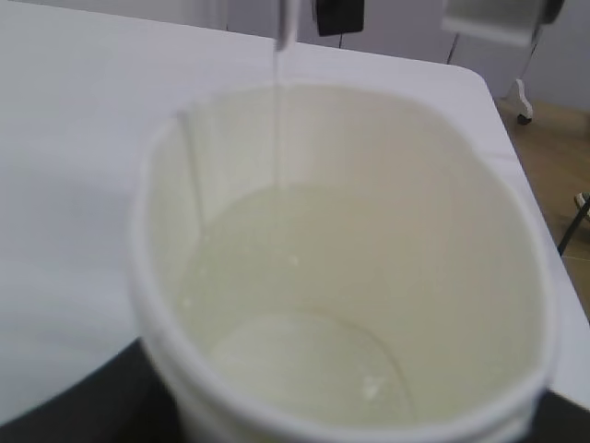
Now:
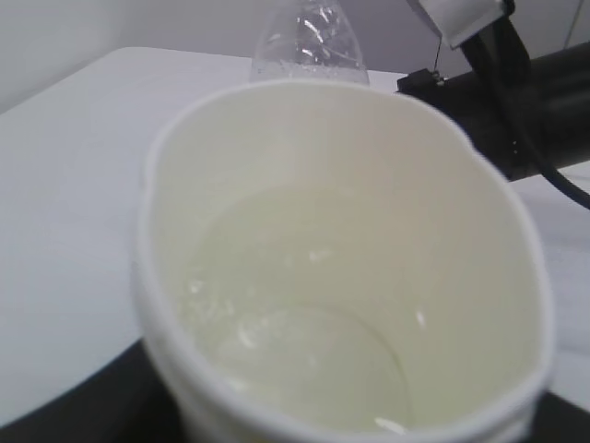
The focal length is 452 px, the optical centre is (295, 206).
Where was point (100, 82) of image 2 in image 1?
out of view
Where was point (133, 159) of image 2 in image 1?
out of view
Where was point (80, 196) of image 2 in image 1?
out of view
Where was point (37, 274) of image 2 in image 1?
out of view
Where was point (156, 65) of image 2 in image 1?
out of view
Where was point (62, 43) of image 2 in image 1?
out of view
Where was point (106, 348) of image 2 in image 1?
out of view
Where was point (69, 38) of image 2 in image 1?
out of view
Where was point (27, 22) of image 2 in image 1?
out of view
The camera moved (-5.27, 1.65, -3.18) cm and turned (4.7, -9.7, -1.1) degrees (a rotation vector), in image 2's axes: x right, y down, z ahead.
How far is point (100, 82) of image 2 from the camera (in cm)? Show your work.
Same point in image 1: out of view, so can't triangulate
Depth by eye ≈ 48.5 cm
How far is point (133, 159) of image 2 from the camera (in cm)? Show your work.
Same point in image 1: out of view, so can't triangulate
Depth by eye ≈ 36.6 cm
